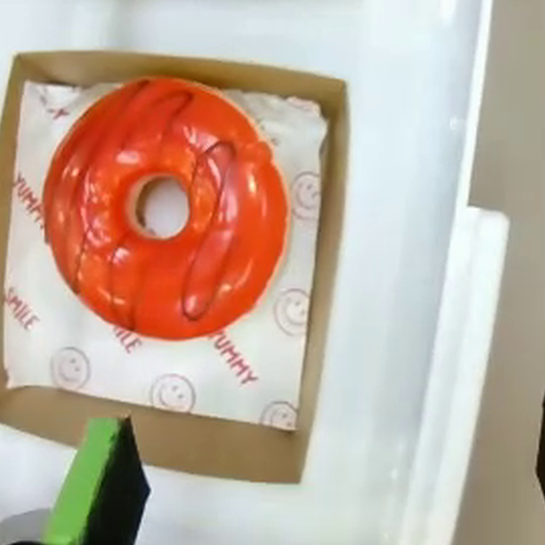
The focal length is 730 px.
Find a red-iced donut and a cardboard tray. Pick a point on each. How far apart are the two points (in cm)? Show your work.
Red-iced donut: pixel (176, 287), depth ≈ 24.6 cm
Cardboard tray: pixel (198, 445), depth ≈ 26.1 cm
Offset across the image ≈ 6.2 cm
Depth offset = 26.1 - 24.6 = 1.5 cm
Straight-line distance = sqrt(offset across the image^2 + depth offset^2) = sqrt(6.2^2 + 1.5^2) = 6.4 cm
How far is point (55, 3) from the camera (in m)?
0.298
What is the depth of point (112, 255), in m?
0.249
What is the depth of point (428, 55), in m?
0.270
